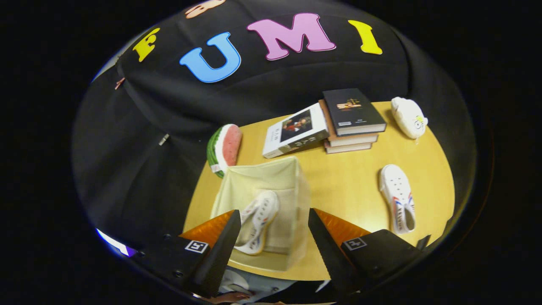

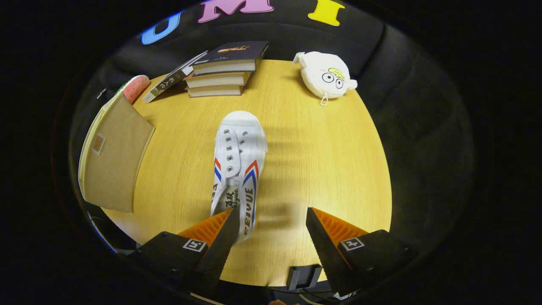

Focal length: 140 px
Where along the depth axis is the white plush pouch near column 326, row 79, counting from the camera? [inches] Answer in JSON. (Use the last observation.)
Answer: {"value_in": 11.2}
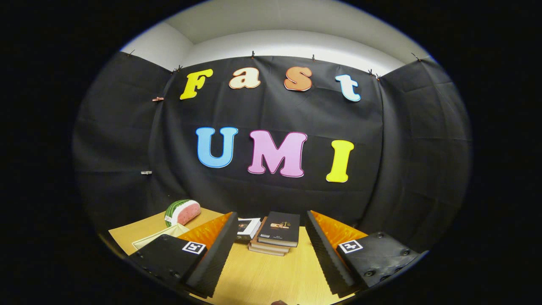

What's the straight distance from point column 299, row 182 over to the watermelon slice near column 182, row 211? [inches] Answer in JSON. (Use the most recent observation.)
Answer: {"value_in": 28.7}
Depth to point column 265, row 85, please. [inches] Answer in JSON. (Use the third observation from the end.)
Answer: {"value_in": 25.3}
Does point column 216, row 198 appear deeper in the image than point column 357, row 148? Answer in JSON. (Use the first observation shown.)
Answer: {"value": false}
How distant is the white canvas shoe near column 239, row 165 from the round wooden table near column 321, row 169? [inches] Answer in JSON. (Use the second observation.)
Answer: {"value_in": 6.2}
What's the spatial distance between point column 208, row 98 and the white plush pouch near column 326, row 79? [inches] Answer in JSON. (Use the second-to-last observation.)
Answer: {"value_in": 12.8}
